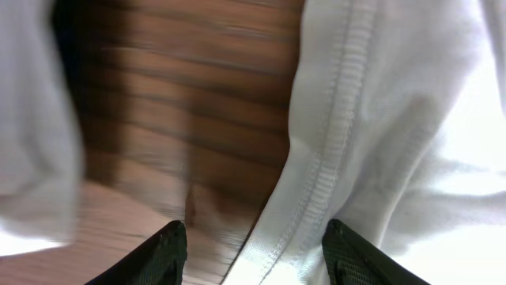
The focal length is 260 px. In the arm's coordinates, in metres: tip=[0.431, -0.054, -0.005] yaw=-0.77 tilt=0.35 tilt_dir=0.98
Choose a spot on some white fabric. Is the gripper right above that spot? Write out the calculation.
White fabric: at (396, 165)
Spot straight below the gripper: (253, 228)
Gap right in the picture ≈ 0.051 m
Gap up in the picture ≈ 0.026 m
Picture right, in the arm's axes = (cos(yaw), sin(yaw)) = (cos(-0.77), sin(-0.77)) = (0.718, -0.696)
Picture up, in the arm's axes = (-sin(yaw), cos(yaw)) = (0.696, 0.718)
Move = gap right × picture right + gap up × picture up = 0.051 × (0.718, -0.696) + 0.026 × (0.696, 0.718) = (0.055, -0.017) m
Goal = tip + move = (0.431, -0.054) + (0.055, -0.017) = (0.486, -0.071) m
Length of the move = √(0.055² + (-0.017)²) = 0.058 m
Lined up (within 0.02 m)? 0.058 ≥ 0.02, so no
